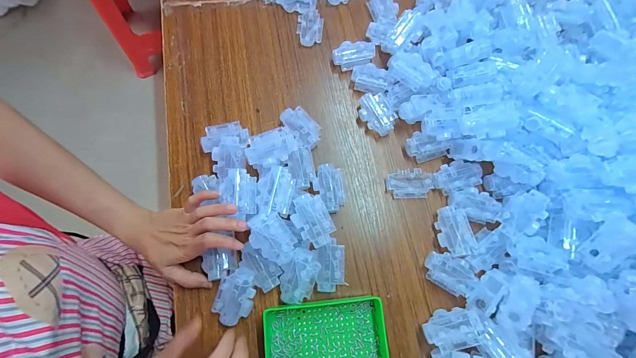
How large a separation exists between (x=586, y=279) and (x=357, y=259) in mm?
273

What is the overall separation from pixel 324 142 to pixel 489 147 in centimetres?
23.4

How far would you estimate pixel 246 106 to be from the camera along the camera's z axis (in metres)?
0.459

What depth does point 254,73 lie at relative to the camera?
47.4 centimetres

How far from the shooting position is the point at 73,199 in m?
0.333

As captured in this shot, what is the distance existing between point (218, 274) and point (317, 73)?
347mm

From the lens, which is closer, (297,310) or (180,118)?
(297,310)

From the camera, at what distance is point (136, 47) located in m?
1.055

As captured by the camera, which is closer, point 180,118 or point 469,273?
point 469,273

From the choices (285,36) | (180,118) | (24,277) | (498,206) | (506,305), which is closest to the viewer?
(24,277)

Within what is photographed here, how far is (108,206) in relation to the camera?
351 millimetres

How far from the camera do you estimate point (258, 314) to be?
0.381m

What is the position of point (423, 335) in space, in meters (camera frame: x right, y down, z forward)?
(0.142, 0.211, 0.381)

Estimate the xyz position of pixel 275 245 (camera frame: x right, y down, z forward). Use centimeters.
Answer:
(-5.3, 8.3, 35.2)

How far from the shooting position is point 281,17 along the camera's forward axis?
0.508m

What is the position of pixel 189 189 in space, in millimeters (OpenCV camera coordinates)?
(-190, 16, 418)

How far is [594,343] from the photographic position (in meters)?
0.332

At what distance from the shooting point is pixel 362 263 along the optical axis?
0.403 m

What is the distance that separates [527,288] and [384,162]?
243 mm

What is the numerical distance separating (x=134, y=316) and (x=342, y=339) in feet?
0.960

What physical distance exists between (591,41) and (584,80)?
13.5 cm

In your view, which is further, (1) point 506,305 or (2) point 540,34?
(2) point 540,34

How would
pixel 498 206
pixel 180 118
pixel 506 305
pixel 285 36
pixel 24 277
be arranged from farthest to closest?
pixel 285 36 > pixel 180 118 > pixel 498 206 > pixel 506 305 > pixel 24 277
